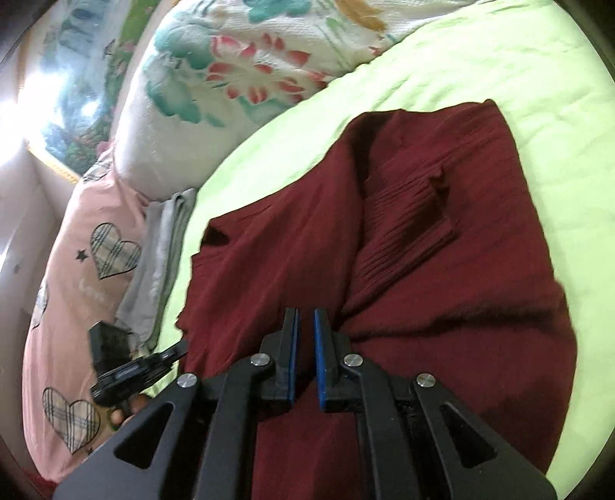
nearer the camera, the surface at (440, 232) or the grey cloth @ (161, 250): surface at (440, 232)
the surface at (505, 255) depth value (mm): 86
farther one between the surface at (321, 151) and the surface at (428, 281): surface at (321, 151)
the surface at (431, 246) z distance from camera (mm): 124
the surface at (391, 364)/the surface at (305, 108) closer to camera: surface at (391, 364)
estimated 3D distance, the surface at (431, 246) to the surface at (505, 255) (mm): 46
the grey cloth @ (161, 250) → the surface at (321, 151) length (mm): 524
est. distance the surface at (428, 281) to the surface at (391, 364) (mm): 52
